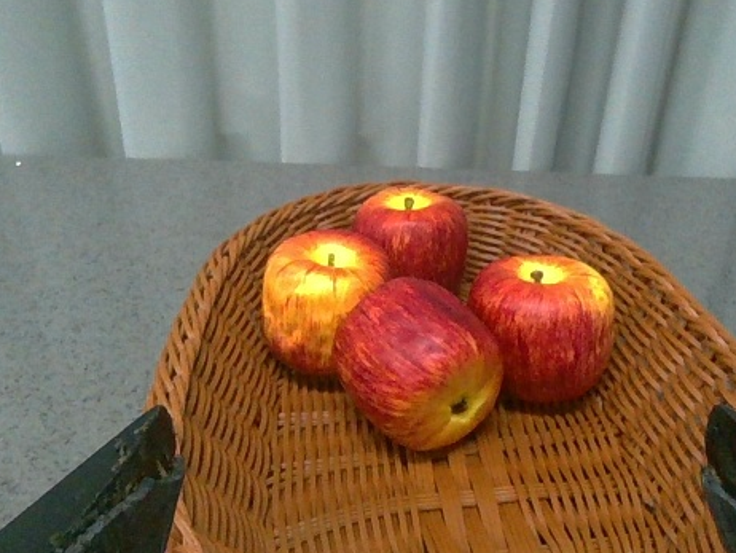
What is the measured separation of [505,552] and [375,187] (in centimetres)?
24.4

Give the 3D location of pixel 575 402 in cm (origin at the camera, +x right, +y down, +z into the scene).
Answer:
(10.5, 6.4, 31.9)

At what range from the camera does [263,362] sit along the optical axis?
324mm

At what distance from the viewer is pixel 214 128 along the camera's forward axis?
68.2 centimetres

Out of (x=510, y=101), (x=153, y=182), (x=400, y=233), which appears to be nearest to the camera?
(x=400, y=233)

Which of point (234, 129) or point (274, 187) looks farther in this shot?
point (234, 129)

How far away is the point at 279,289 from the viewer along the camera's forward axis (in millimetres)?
302

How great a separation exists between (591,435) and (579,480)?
32mm

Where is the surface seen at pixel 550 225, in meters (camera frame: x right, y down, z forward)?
(0.112, -0.031, 0.391)

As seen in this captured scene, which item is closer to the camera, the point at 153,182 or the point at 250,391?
the point at 250,391

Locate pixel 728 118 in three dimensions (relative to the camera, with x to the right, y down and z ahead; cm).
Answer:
(35.8, -15.6, 62.5)

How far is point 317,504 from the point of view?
0.260 m

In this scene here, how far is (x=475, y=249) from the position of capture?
413 millimetres

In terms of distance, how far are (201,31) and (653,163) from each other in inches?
19.29

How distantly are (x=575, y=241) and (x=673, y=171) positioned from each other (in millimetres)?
371

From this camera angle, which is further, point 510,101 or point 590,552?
point 510,101

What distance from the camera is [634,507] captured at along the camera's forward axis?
0.263 meters

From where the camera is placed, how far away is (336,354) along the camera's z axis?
0.285 meters

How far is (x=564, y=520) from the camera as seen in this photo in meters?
0.256

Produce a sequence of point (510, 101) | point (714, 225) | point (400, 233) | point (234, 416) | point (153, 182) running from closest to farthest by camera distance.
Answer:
point (234, 416), point (400, 233), point (714, 225), point (153, 182), point (510, 101)

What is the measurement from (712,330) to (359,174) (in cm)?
41.7

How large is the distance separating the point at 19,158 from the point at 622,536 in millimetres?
658

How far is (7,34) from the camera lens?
0.612 meters
